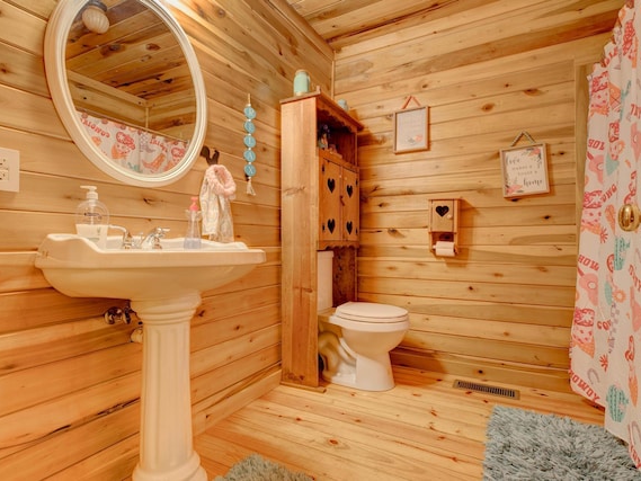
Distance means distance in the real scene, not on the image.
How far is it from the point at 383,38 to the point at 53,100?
216 cm

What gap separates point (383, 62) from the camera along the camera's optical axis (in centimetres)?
251

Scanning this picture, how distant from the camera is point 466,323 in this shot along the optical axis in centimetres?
223

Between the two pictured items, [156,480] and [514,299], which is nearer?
[156,480]

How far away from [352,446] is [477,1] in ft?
8.62

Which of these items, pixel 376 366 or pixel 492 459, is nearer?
pixel 492 459

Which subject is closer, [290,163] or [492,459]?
[492,459]

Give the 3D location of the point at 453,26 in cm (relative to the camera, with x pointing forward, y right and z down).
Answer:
(230, 88, -141)

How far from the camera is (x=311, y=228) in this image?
2022 millimetres

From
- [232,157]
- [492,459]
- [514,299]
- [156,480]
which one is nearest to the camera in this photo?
[156,480]

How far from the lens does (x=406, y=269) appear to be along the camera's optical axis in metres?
2.41

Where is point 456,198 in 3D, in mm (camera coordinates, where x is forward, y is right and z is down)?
(2192, 856, -262)

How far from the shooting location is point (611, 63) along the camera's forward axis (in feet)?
5.41

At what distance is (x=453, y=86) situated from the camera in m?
2.29

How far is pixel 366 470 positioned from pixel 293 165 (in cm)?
155

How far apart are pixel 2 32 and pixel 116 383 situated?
3.73 ft

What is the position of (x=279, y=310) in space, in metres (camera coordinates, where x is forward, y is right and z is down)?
(2.12, -0.25, 0.42)

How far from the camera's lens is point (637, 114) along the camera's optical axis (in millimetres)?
1290

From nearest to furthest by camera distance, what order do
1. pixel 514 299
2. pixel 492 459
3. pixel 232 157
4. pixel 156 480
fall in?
pixel 156 480, pixel 492 459, pixel 232 157, pixel 514 299

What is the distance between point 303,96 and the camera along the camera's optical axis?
204 centimetres

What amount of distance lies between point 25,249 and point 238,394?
1169 millimetres

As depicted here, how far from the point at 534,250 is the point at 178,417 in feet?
6.67

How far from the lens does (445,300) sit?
2290 millimetres
